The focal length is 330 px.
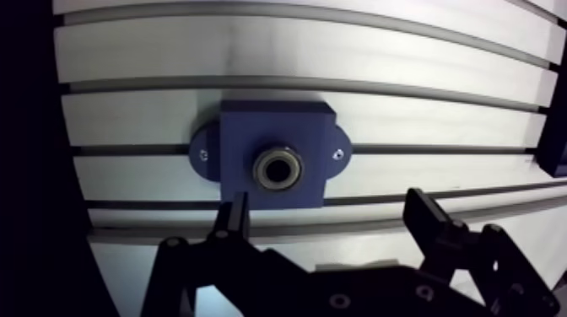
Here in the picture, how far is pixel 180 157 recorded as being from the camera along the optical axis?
23.3 centimetres

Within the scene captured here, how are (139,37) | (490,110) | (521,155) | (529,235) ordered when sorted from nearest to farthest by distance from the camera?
(139,37)
(490,110)
(521,155)
(529,235)

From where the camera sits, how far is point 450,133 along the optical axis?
0.25m

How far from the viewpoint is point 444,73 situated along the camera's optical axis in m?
0.23

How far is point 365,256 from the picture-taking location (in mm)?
294

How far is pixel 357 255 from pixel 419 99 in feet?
0.50

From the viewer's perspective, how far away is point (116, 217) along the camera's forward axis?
0.25 m

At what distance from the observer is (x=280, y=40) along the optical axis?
20.2 cm

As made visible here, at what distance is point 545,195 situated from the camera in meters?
0.32

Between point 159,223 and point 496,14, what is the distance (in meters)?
0.34

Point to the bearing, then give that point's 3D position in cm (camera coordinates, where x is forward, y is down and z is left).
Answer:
(278, 170), at (21.6, 0.6, -0.5)

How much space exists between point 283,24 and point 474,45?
0.548 ft

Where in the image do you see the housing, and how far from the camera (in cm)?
(274, 135), 20.7 cm

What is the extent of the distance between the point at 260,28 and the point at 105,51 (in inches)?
4.14

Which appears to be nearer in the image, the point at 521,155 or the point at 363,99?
the point at 363,99

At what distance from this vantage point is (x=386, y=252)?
29.6cm

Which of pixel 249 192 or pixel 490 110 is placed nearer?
pixel 249 192

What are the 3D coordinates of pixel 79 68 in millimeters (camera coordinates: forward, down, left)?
(190, -65, 133)

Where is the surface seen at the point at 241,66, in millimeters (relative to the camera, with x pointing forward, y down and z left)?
(207, -63, 19)
